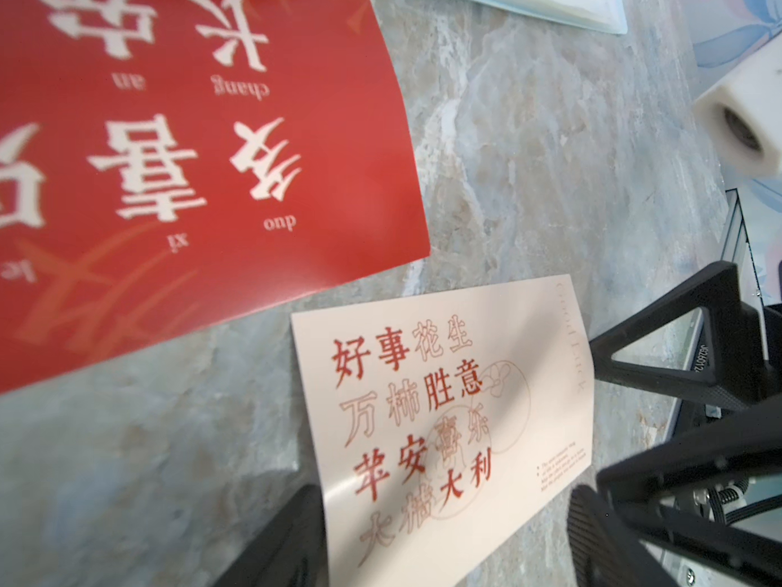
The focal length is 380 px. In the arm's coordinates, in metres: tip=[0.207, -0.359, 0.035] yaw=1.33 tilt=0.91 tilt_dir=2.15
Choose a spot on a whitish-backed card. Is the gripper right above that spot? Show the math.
Whitish-backed card: pixel (449, 383)
Spot straight below the gripper: (391, 473)
Gap right in the image ≈ 0.023 m
Gap up in the image ≈ 0.024 m
Image right, in the arm's axes = (cos(yaw), sin(yaw)) = (cos(1.33), sin(1.33)) = (0.238, 0.971)
Image up, in the arm's axes = (-sin(yaw), cos(yaw)) = (-0.971, 0.238)
Move = gap right × image right + gap up × image up = 0.023 × (0.238, 0.971) + 0.024 × (-0.971, 0.238) = (-0.018, 0.028) m
Target = tip + move = (0.207, -0.359) + (-0.018, 0.028) = (0.189, -0.331) m
Length of the move = √((-0.018)² + 0.028²) = 0.033 m
Lined up (within 0.02 m)? 0.033 ≥ 0.02, so no
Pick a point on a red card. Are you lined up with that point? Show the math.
Red card: pixel (167, 171)
Spot straight below the gripper: (391, 473)
Gap right in the image ≈ -0.061 m
Gap up in the image ≈ 0.072 m
Image right, in the arm's axes = (cos(yaw), sin(yaw)) = (cos(1.33), sin(1.33)) = (0.238, 0.971)
Image up, in the arm's axes = (-sin(yaw), cos(yaw)) = (-0.971, 0.238)
Move = gap right × image right + gap up × image up = -0.061 × (0.238, 0.971) + 0.072 × (-0.971, 0.238) = (-0.084, -0.042) m
Target = tip + move = (0.207, -0.359) + (-0.084, -0.042) = (0.123, -0.401) m
Length of the move = √((-0.084)² + (-0.042)²) = 0.094 m
Lined up (within 0.02 m)? 0.094 ≥ 0.02, so no
